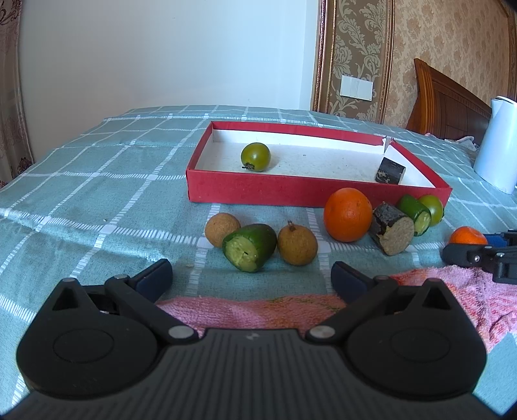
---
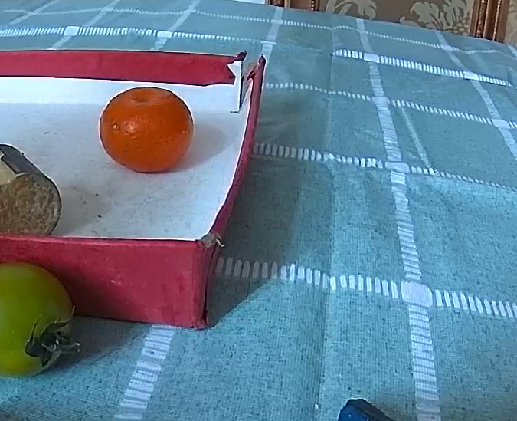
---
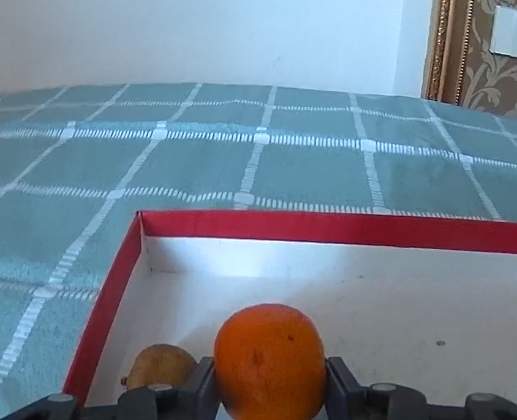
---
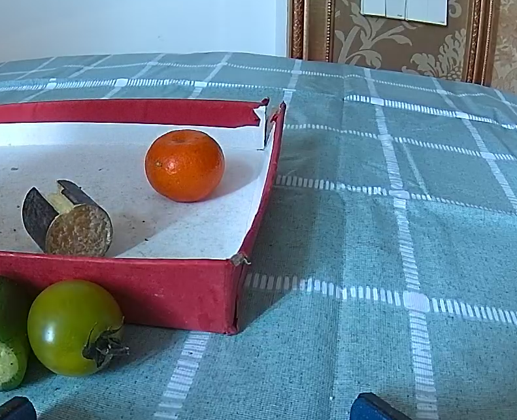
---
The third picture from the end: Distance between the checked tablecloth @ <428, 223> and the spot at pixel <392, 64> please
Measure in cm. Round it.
25 cm.

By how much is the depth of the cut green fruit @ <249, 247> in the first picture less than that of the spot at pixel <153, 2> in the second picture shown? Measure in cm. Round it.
46 cm.

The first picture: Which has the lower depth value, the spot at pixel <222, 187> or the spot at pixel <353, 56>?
The spot at pixel <222, 187>.

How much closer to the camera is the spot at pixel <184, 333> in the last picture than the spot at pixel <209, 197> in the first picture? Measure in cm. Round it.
4 cm.

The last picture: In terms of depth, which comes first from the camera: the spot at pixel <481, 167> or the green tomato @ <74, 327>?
The green tomato @ <74, 327>.

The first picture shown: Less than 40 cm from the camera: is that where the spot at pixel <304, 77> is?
Nope.

